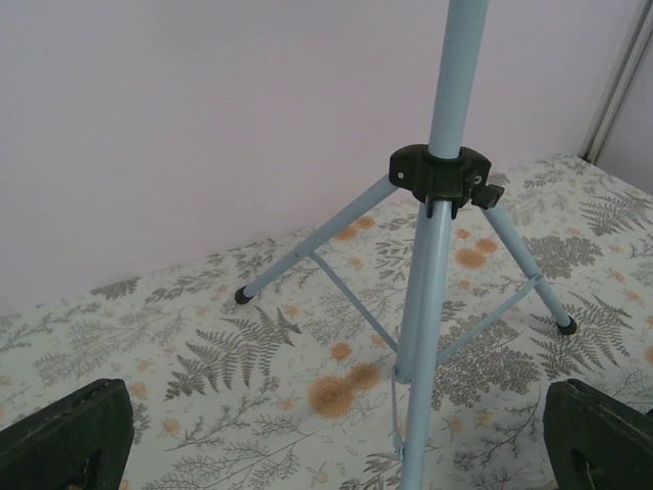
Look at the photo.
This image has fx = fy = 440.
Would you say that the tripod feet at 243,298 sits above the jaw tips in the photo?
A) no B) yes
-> B) yes
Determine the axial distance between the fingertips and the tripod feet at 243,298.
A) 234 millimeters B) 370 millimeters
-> B) 370 millimeters
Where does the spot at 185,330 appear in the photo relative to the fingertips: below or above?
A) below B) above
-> B) above
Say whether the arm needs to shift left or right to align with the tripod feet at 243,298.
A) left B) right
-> A) left
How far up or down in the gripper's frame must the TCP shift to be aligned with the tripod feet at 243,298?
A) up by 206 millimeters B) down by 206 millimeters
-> B) down by 206 millimeters
